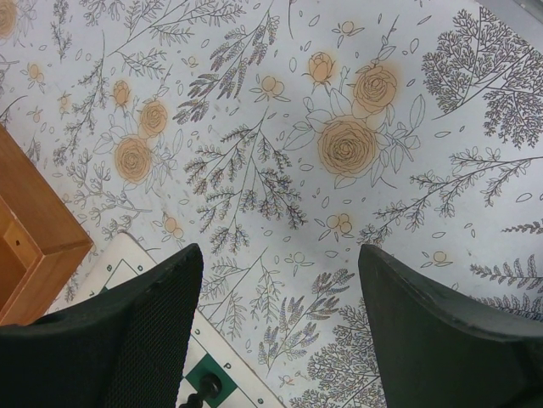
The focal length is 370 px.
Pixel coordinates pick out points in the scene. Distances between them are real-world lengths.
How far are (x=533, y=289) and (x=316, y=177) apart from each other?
148mm

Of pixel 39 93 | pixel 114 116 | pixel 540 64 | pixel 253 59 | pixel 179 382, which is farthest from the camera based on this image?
pixel 39 93

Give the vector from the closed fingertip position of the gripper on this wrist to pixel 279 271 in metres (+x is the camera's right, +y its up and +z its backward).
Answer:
(0.002, -0.030, -0.123)

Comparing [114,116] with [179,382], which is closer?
[179,382]

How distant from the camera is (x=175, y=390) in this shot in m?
0.11

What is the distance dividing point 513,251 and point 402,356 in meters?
0.16

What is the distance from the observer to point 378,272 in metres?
0.12

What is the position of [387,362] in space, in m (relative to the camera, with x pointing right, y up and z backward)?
(0.035, -0.048, -0.109)

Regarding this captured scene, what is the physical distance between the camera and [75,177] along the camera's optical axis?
1.123ft

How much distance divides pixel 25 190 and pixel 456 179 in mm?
352

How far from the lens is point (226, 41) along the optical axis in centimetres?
27.0

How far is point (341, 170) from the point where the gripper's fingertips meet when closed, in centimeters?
11.5

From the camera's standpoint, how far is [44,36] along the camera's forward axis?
339mm

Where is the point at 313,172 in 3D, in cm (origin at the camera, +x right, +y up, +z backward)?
(2.9, 2.2, -25.5)

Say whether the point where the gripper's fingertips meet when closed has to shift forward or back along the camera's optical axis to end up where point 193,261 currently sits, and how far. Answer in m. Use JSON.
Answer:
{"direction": "back", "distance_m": 0.018}

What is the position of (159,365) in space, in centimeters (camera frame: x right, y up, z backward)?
(-3.0, -4.3, -9.7)

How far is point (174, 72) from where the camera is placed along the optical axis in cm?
28.9

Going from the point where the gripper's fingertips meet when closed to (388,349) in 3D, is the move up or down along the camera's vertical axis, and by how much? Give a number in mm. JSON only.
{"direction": "down", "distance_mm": 24}

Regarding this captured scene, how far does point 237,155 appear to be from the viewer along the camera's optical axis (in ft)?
0.91

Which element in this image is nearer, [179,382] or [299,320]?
[179,382]

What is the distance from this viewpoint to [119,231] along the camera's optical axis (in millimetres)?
329

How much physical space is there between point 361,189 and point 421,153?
0.04m

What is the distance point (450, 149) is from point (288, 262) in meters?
0.13

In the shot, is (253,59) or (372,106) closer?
(372,106)

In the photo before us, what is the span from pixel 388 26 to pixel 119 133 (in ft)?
0.75

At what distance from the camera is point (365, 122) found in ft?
0.78

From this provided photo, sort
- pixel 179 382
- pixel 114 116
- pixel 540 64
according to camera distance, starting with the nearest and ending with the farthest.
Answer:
1. pixel 179 382
2. pixel 540 64
3. pixel 114 116
